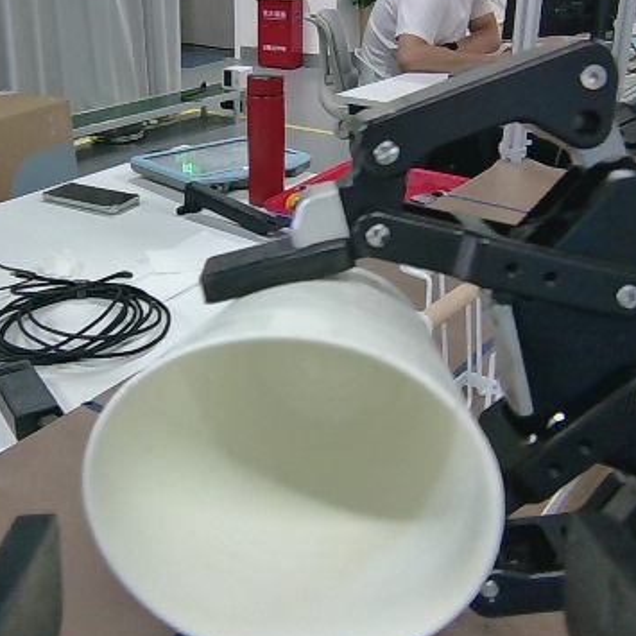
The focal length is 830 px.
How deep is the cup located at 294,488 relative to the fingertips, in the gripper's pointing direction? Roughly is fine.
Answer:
6 centimeters more.
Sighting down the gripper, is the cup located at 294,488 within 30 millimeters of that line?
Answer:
yes
